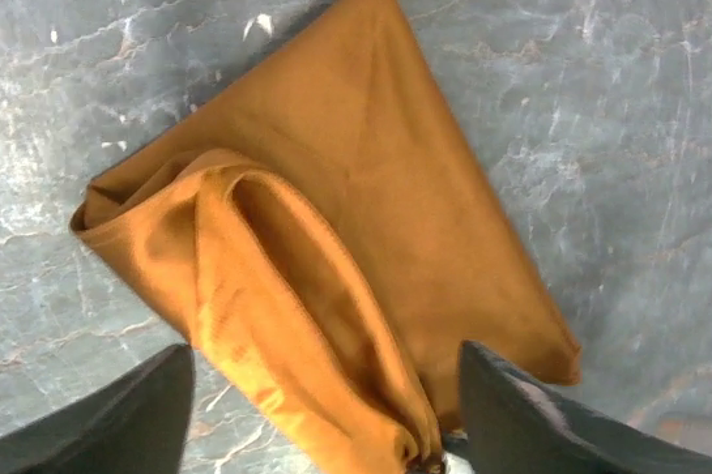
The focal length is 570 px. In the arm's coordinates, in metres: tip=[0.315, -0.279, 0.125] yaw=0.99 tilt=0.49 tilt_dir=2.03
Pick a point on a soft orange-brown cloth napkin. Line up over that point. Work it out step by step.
Soft orange-brown cloth napkin: at (299, 223)
Where the gripper would land: (261, 222)
Gap right in the picture ≈ 0.016 m
Gap up in the picture ≈ -0.001 m
Picture right, in the arm's axes = (cos(yaw), sin(yaw)) = (cos(0.99), sin(0.99)) = (0.549, 0.836)
Picture up, in the arm's axes = (-sin(yaw), cos(yaw)) = (-0.836, 0.549)
Move = gap right × picture right + gap up × picture up = 0.016 × (0.549, 0.836) + (-0.001) × (-0.836, 0.549) = (0.010, 0.013) m
Goal = tip + move = (0.315, -0.279) + (0.010, 0.013) = (0.325, -0.266) m
Distance to move = √(0.010² + 0.013²) = 0.016 m
Lined up to begin with (within 0.02 m)? 0.016 < 0.02, so yes
